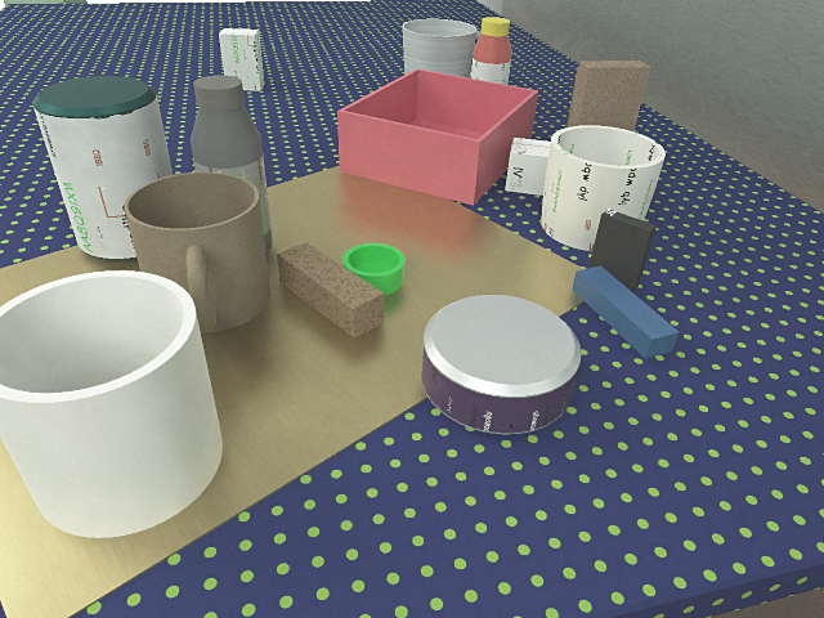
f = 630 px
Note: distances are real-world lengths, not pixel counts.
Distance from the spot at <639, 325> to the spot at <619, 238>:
7.0 centimetres
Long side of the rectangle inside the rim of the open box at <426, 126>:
14.8 centimetres
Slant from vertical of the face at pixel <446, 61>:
5 degrees
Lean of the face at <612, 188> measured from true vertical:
1 degree
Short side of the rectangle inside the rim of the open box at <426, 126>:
12.6 centimetres
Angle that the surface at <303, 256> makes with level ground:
0 degrees
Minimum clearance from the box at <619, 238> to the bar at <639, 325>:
0.4 centimetres
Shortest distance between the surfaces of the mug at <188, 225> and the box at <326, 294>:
0.8 centimetres
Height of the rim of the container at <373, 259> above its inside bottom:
1.3 centimetres
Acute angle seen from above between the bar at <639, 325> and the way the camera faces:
24 degrees
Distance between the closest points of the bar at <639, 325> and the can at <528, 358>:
5.4 centimetres
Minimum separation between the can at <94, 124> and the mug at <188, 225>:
3.1 centimetres
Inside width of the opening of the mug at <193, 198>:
7.2 centimetres
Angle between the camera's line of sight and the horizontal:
36 degrees
